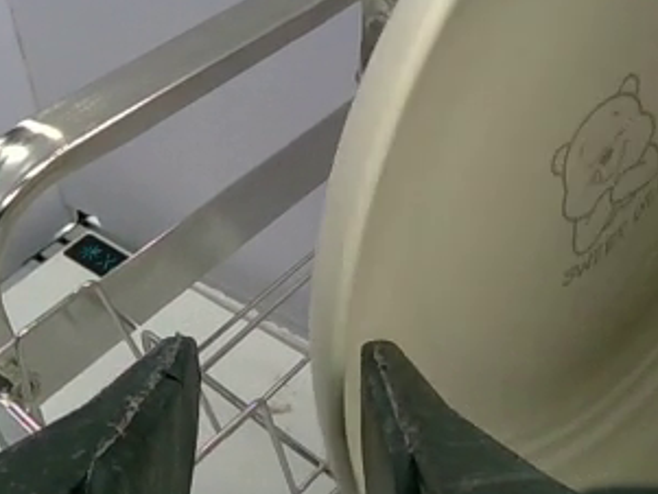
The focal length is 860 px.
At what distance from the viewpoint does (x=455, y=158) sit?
7.28 inches

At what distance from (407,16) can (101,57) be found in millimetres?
578

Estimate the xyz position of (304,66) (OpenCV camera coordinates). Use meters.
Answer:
(-0.016, -0.117, 0.561)

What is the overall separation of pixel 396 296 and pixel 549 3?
71 mm

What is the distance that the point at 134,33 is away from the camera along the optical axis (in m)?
0.637

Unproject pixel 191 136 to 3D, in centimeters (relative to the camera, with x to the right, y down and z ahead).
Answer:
(-10.8, -8.6, 67.1)

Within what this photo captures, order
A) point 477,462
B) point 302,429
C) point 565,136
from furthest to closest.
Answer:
point 302,429
point 565,136
point 477,462

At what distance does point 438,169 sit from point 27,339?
131mm

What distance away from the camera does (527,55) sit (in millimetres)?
187

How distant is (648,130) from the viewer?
0.728ft

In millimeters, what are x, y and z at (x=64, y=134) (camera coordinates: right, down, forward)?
(-72, -31, 232)

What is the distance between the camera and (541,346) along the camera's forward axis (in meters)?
0.227

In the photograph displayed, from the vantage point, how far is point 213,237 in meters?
0.296

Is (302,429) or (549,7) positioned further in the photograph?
(302,429)

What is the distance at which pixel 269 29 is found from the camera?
0.271 meters

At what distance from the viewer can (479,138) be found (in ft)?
0.617

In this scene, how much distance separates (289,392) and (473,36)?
1.747 ft

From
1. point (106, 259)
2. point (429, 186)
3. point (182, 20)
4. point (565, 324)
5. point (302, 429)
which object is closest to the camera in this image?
point (429, 186)

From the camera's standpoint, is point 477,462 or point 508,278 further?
point 508,278

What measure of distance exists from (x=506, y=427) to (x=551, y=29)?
0.330ft

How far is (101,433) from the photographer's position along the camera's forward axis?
0.316 feet

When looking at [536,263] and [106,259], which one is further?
[106,259]

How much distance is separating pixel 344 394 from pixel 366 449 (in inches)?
0.42
